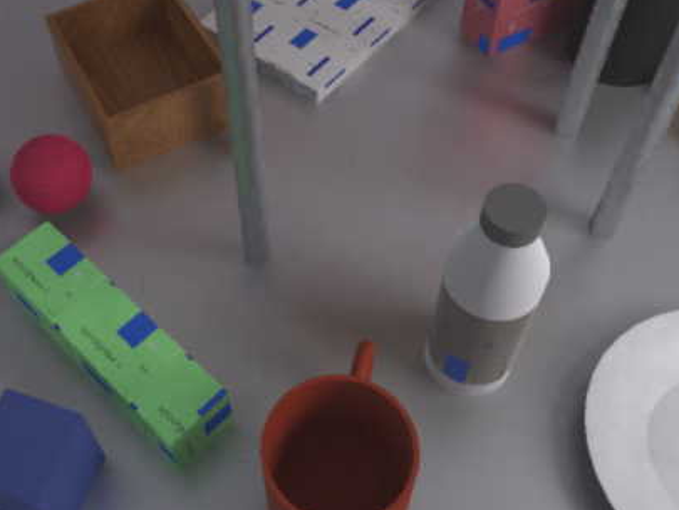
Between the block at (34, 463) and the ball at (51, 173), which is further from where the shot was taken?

The ball

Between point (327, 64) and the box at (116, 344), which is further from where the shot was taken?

Point (327, 64)

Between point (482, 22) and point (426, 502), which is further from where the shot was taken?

Point (482, 22)

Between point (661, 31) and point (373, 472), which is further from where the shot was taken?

Point (661, 31)

